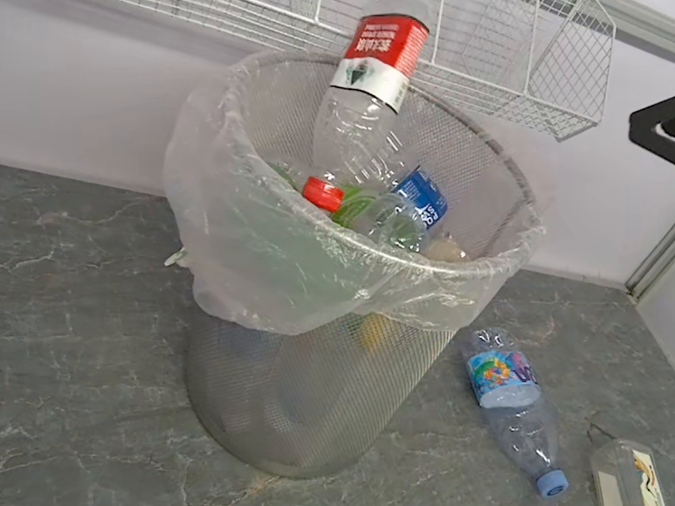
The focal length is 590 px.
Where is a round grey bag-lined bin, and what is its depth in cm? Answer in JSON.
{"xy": [328, 315], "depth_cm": 37.3}
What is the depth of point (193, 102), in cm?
41.2
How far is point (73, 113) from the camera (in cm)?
67.0
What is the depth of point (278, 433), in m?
0.50
